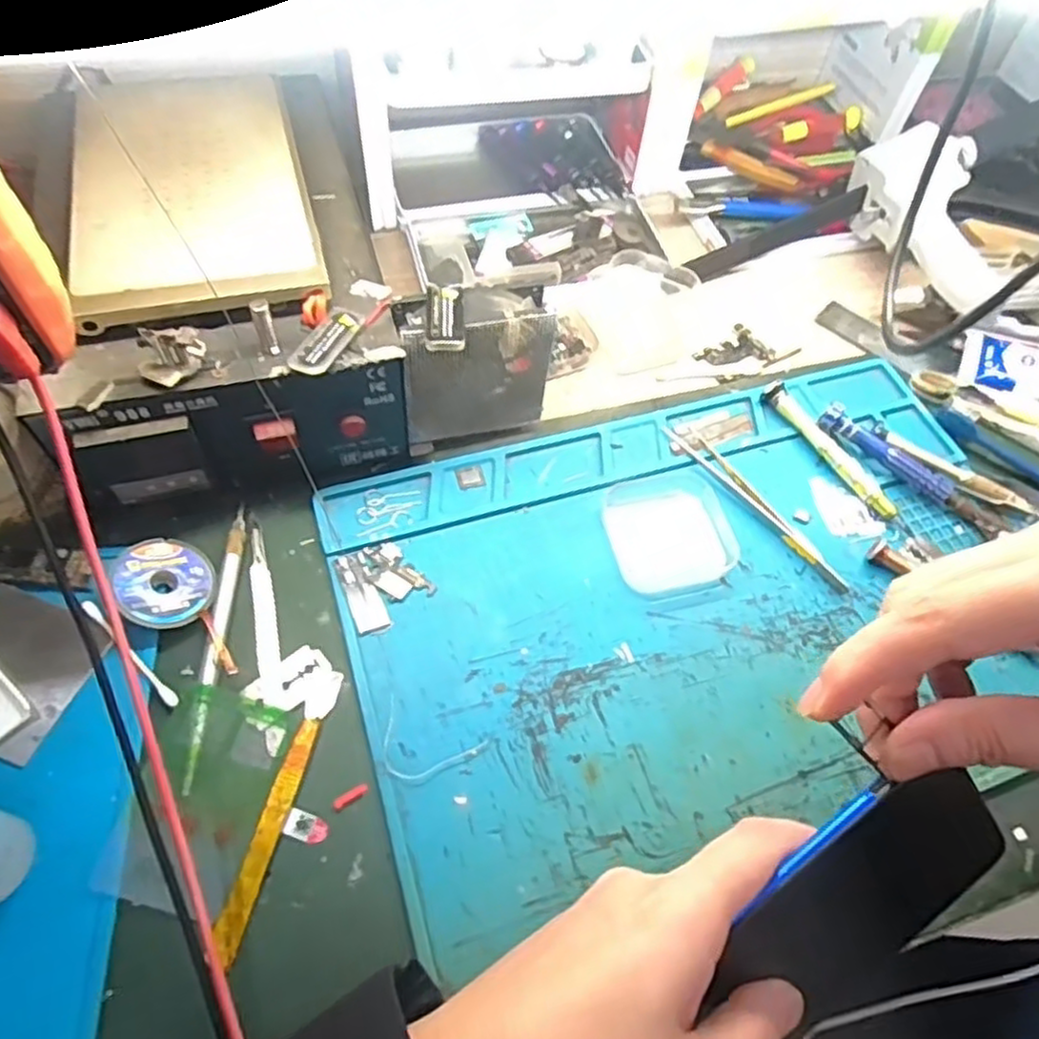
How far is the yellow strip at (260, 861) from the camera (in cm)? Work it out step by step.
Opposite edges: (309, 720), (220, 956)
Physical size across the line of sight ≈ 10.5 cm
Size in the image = sqrt((309 - 220)^2 + (956 - 720)^2) = 252 px
Focal length ≈ 700 px
Depth = focal length * physical size / size in the image = 700 * 10.5 / 252 = 29.2 cm
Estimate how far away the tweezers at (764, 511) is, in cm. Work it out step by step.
Opposite edges: (667, 427), (848, 586)
Physical size across the line of sight ≈ 13.5 cm
Size in the image = sqrt((848 - 667)^2 + (586 - 427)^2) = 241 px
Depth = focal length * physical size / size in the image = 700 * 13.5 / 241 = 39.2 cm
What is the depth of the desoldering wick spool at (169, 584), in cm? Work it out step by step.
Opposite edges: (111, 584), (215, 584)
Physical size across the line of sight ≈ 5.0 cm
Size in the image = 215 - 111 = 104 px
Depth = focal length * physical size / size in the image = 700 * 5.0 / 104 = 33.7 cm
